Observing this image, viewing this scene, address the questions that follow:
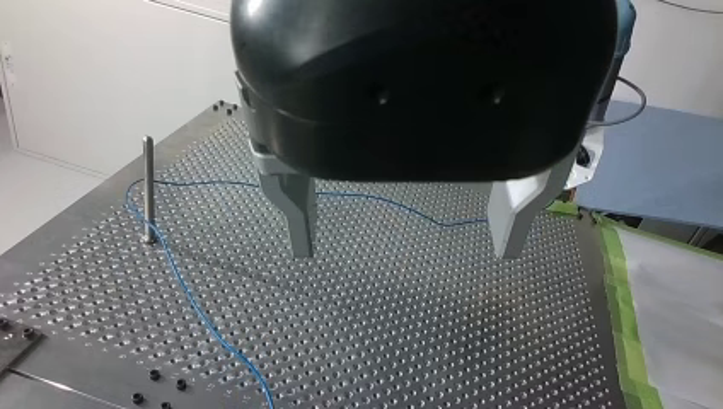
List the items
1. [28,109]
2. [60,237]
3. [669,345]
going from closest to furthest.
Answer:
[60,237], [669,345], [28,109]

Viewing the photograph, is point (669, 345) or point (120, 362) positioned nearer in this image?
point (120, 362)

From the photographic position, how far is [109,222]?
0.720 m

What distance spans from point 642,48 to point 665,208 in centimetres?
59.0

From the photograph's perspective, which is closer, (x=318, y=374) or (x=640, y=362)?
(x=318, y=374)

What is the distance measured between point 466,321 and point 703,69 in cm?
117.6

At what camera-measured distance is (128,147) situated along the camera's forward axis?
181.9 cm

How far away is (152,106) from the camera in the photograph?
1.706 metres

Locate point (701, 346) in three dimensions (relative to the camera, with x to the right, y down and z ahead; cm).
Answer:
(50.5, 19.1, 78.5)

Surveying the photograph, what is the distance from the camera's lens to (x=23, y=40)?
167.4cm

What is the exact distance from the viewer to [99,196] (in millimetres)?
763

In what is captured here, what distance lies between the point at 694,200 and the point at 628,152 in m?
0.194

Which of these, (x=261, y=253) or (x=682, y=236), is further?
(x=682, y=236)

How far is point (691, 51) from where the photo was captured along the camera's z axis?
139.4 cm

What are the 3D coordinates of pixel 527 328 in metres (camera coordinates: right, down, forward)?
(0.225, 0.151, 0.729)

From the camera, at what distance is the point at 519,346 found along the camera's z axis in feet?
2.274

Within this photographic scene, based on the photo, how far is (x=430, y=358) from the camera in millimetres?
642

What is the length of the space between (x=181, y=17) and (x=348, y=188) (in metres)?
0.941

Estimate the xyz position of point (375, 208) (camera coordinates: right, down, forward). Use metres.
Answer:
(0.015, -0.021, 0.899)

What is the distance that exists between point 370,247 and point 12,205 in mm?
1478

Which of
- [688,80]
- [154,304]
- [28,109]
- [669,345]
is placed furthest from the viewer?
[28,109]

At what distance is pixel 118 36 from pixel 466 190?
1.226 m

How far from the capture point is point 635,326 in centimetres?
78.4
